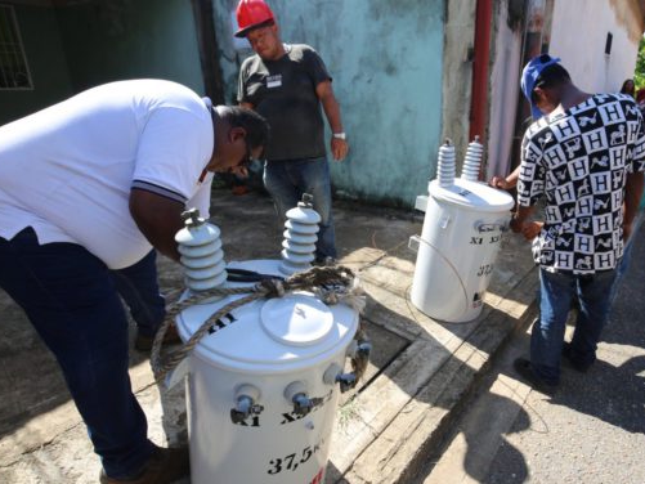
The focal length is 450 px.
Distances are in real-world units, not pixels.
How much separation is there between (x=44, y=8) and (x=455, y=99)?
7.11m

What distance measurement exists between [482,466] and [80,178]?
200 cm

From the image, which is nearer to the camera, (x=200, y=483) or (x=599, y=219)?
(x=200, y=483)

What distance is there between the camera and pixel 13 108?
755 centimetres

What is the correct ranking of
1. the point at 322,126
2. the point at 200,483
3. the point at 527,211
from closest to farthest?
the point at 200,483 < the point at 527,211 < the point at 322,126

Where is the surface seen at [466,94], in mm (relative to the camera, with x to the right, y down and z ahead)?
(1360, -1386, 4071)

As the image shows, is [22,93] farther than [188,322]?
Yes

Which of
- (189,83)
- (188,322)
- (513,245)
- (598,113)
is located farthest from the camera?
(189,83)

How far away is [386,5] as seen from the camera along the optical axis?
429 centimetres

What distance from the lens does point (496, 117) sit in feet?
15.0

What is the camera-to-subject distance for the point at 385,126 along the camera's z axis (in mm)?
4704

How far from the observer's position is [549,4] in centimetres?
465

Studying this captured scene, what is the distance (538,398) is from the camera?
239cm

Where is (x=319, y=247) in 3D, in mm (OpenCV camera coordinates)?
(-9, 44, 3387)

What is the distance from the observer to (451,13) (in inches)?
154

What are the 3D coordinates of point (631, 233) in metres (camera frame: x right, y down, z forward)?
(1.74, -0.05, 2.35)

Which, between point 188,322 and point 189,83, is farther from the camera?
point 189,83

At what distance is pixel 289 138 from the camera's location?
3.18 metres

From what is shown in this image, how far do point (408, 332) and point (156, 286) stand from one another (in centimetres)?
150

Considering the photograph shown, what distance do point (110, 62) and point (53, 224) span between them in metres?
6.78

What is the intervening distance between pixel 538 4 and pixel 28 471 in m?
5.43

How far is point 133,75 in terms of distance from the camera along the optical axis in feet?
22.8

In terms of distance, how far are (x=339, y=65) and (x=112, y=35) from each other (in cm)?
402
